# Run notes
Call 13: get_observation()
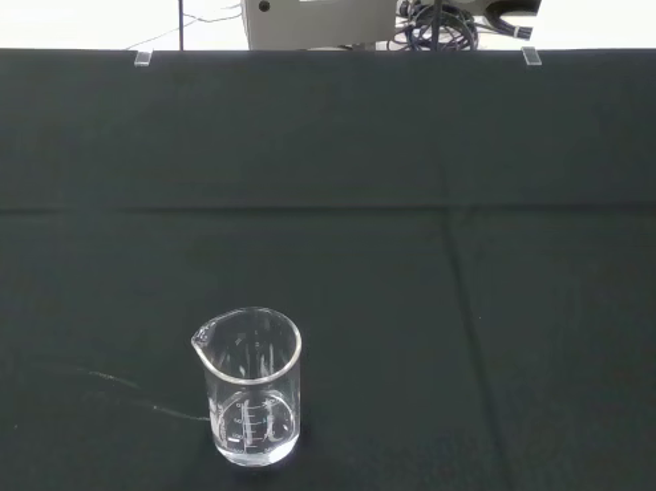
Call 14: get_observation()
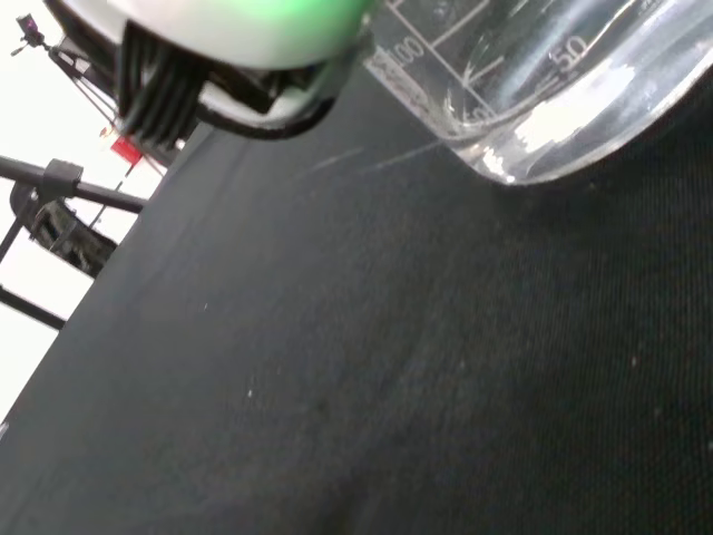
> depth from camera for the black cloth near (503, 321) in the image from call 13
approx. 27.1 inches
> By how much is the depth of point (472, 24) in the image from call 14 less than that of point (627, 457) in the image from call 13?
18.9 inches
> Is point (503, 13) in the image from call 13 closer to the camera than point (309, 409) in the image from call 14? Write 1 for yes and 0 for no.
0
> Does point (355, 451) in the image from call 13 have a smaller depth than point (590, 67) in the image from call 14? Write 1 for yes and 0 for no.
0
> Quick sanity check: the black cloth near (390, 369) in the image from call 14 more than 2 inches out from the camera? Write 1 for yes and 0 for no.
1
